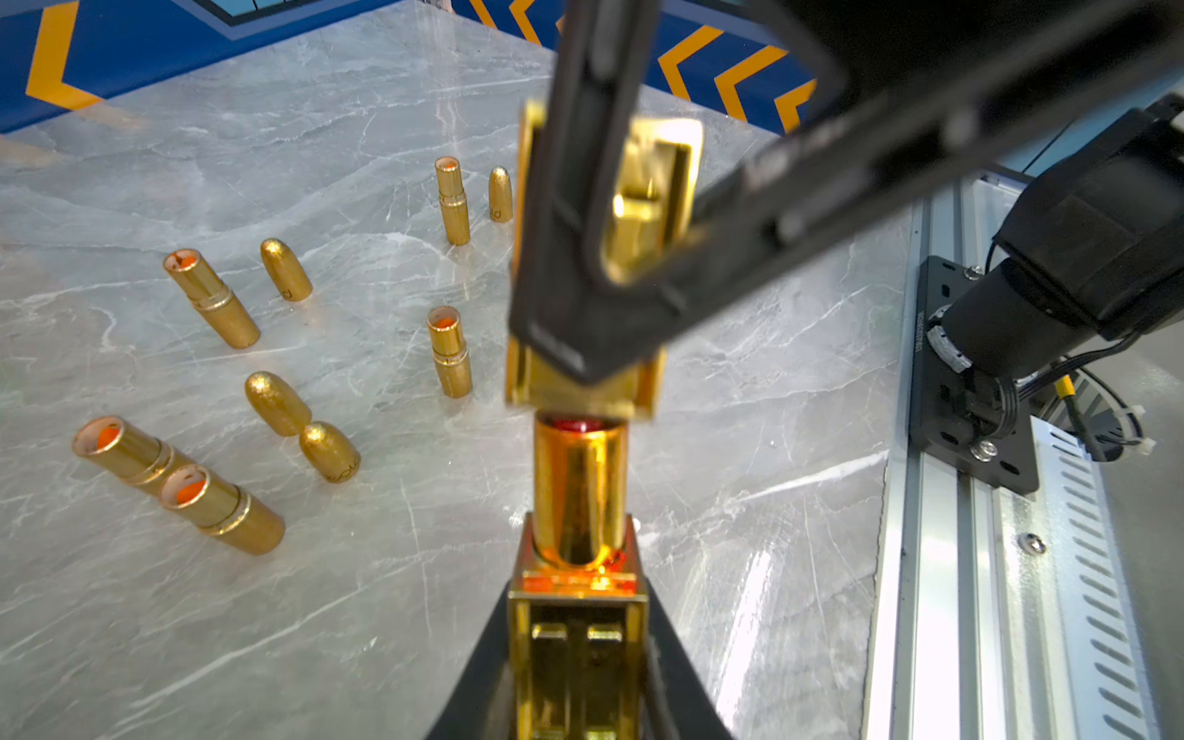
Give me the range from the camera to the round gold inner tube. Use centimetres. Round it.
7

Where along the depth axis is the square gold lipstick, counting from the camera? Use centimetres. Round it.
7

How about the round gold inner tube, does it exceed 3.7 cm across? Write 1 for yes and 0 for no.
0

